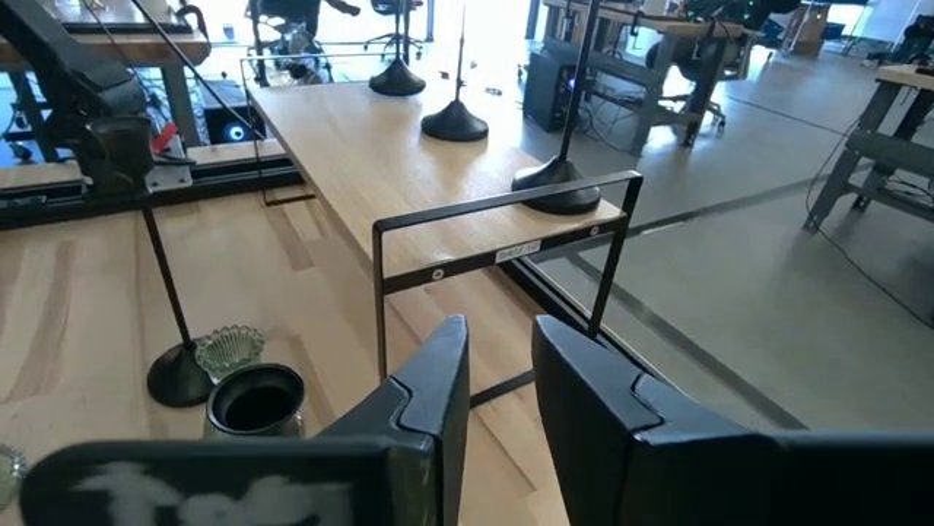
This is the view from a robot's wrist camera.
Relative to the gripper, where exactly is the black cup near x=254, y=401: left/right, above/below, ahead/behind? (Unit: inches)
=> Left 3.5 inches; down 2.2 inches; forward 2.0 inches
